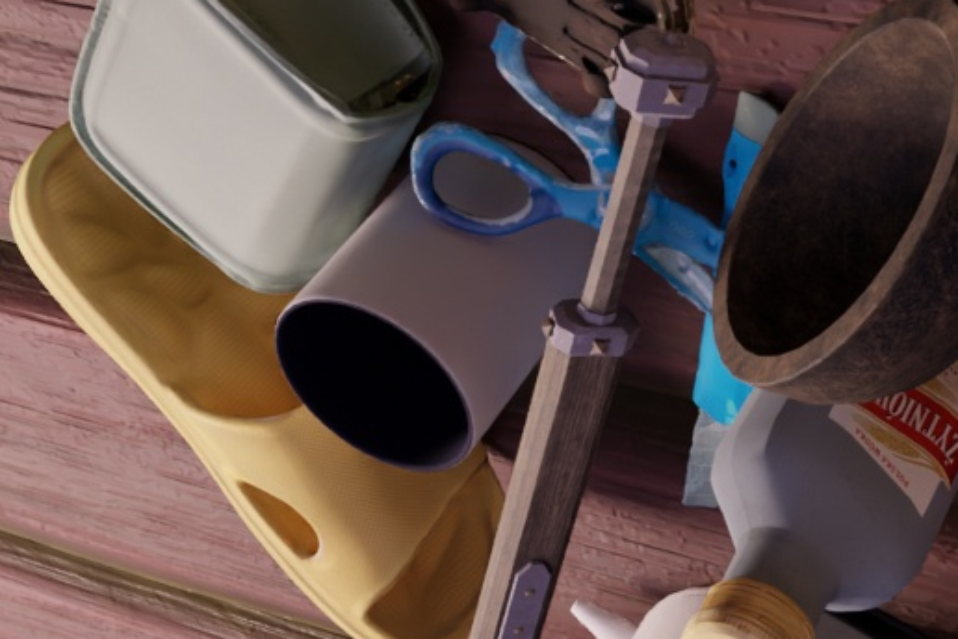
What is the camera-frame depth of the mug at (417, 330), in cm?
61.9
